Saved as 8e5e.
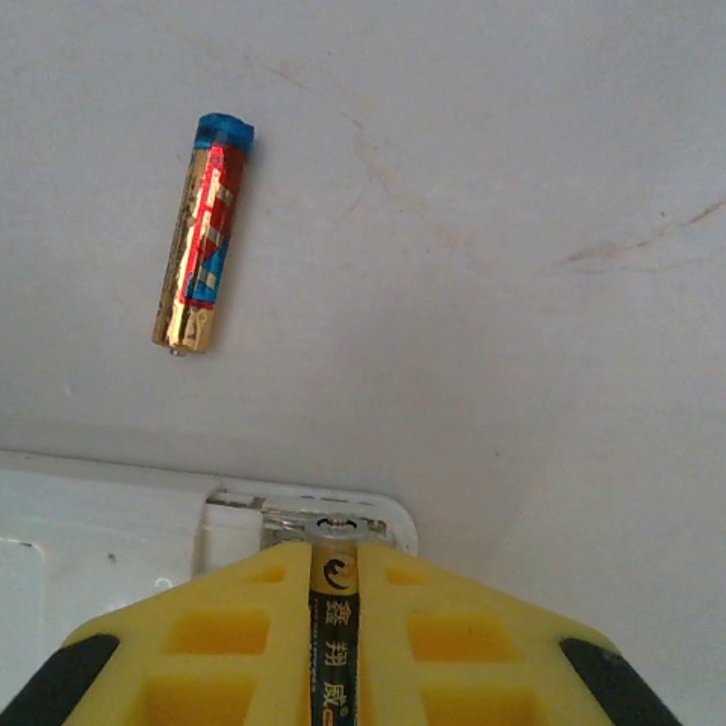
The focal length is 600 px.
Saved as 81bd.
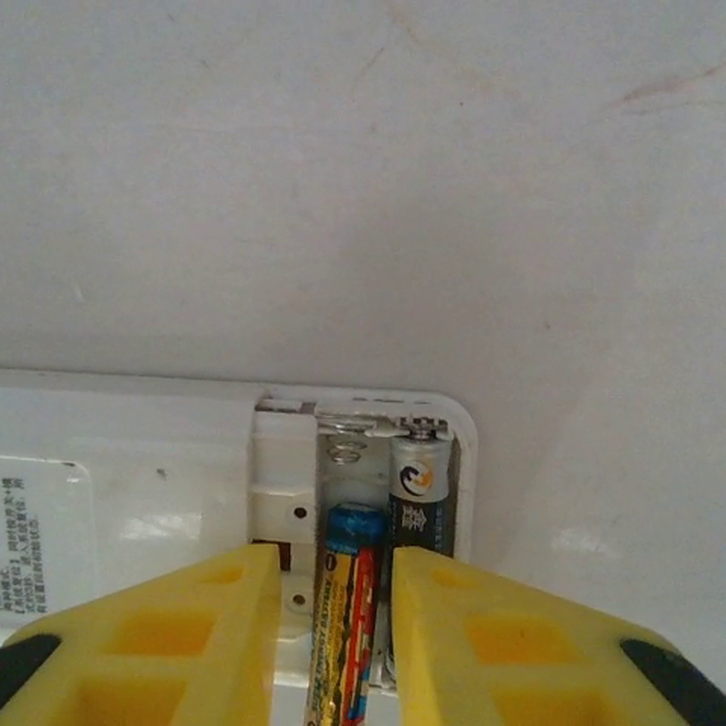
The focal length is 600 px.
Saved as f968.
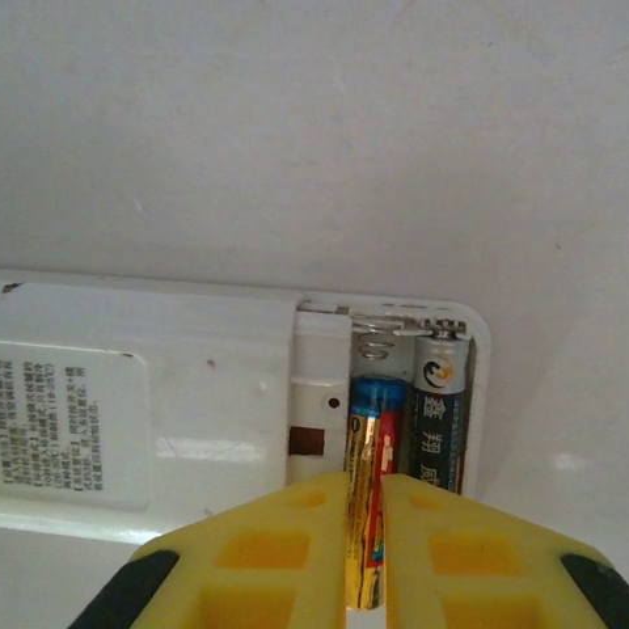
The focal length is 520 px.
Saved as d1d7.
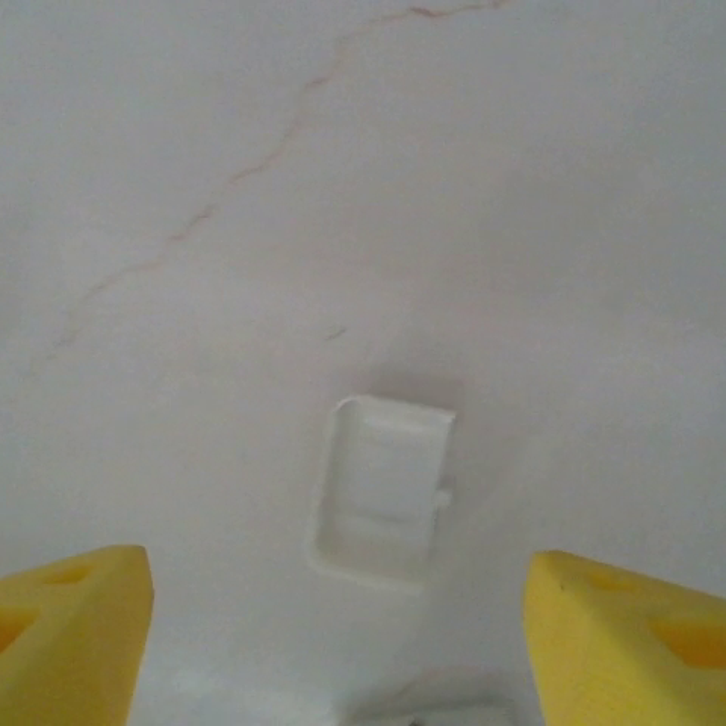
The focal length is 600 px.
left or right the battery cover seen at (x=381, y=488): right
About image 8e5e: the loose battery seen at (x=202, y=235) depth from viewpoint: 11 cm
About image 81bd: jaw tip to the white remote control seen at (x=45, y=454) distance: 5 cm
